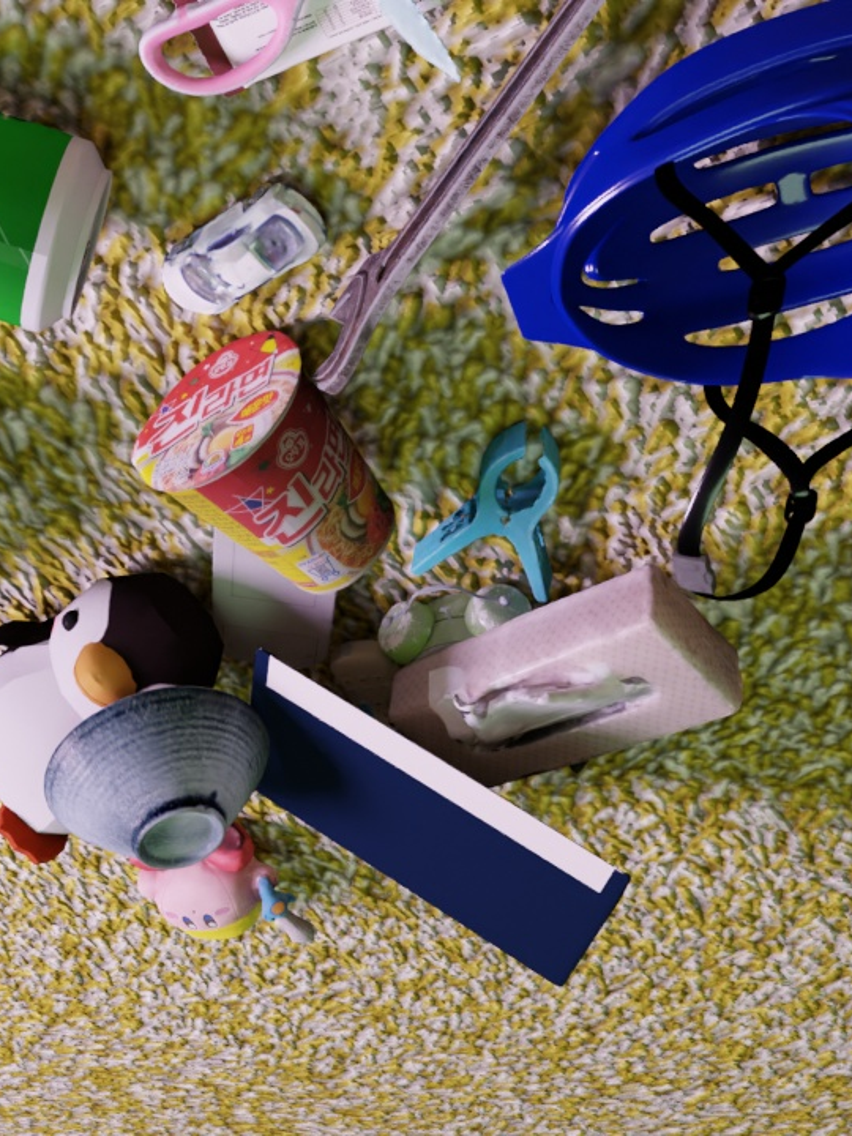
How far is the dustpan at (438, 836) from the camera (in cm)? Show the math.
Opposite edges: (251, 701), (604, 925)
Real size across the view ≈ 26.0 cm
Size in pixels = sqrt((604 - 251)^2 + (925 - 701)^2) = 418 px
Focal length ≈ 1450 px
Distance = focal length * real size / size in pixels = 1450 * 26.0 / 418 = 90.2 cm
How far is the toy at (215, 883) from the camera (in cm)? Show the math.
Opposite edges: (138, 867), (314, 937)
Real size across the view ≈ 14.6 cm
Size in pixels = sqrt((314 - 138)^2 + (937 - 867)^2) = 189 px
Distance = focal length * real size / size in pixels = 1450 * 14.6 / 189 = 112.0 cm
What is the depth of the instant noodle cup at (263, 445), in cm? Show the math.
Opposite edges: (176, 382), (389, 538)
Real size across the view ≈ 13.3 cm
Size in pixels = sqrt((389 - 176)^2 + (538 - 382)^2) = 264 px
Distance = focal length * real size / size in pixels = 1450 * 13.3 / 264 = 73.0 cm
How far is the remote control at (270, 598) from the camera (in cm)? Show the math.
Opposite edges: (215, 534), (321, 665)
Real size across the view ≈ 10.0 cm
Size in pixels = sqrt((321 - 215)^2 + (665 - 534)^2) = 169 px
Distance = focal length * real size / size in pixels = 1450 * 10.0 / 169 = 85.8 cm
